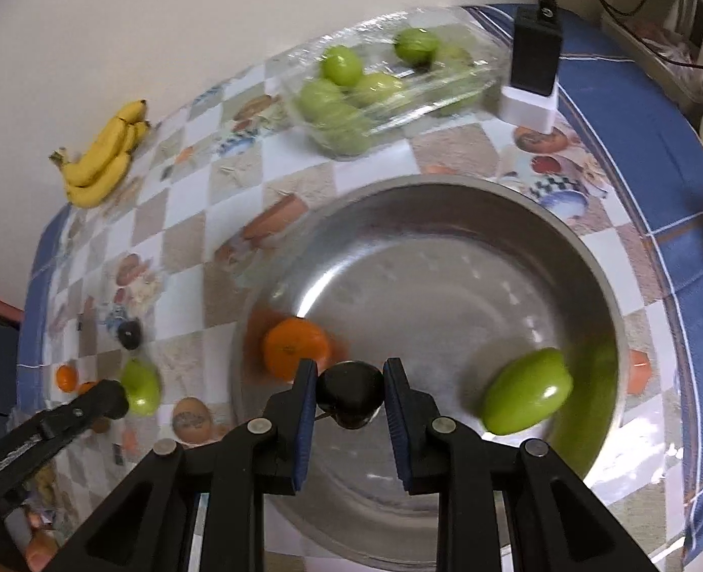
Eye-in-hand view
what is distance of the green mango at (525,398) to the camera It's 5.0 in away.
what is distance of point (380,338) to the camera It's 7.6 in away.
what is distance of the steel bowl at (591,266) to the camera It's 5.3 in away.
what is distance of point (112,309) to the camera It's 11.3 in away.
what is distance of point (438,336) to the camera It's 7.2 in away.
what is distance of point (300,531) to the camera It's 5.3 in away.
